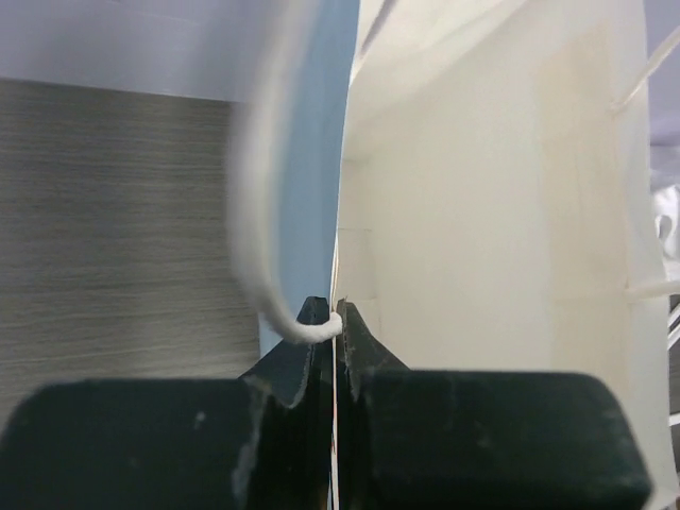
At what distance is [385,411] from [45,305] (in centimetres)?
36.0

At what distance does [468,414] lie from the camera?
0.032m

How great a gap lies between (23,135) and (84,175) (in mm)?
52

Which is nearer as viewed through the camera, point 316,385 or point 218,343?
point 316,385

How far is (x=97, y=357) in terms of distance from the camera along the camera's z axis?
319 mm

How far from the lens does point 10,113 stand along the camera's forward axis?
12.62 inches

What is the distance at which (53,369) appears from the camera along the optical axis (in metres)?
0.309

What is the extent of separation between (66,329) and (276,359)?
0.984 ft

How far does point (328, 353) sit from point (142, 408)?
0.065 meters

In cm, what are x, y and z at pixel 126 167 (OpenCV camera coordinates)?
(-17.8, -7.5, 34.4)

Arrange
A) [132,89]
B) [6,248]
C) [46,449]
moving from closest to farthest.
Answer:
[46,449], [6,248], [132,89]

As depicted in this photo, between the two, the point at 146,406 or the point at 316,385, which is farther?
the point at 316,385

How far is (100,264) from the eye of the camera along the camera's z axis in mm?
328

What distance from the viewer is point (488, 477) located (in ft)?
0.097

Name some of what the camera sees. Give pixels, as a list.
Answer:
- white cord handle (260,191)

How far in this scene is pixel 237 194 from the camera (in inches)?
14.65

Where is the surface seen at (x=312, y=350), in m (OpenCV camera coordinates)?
(-0.006, 0.021, 0.096)

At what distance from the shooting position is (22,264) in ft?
1.018
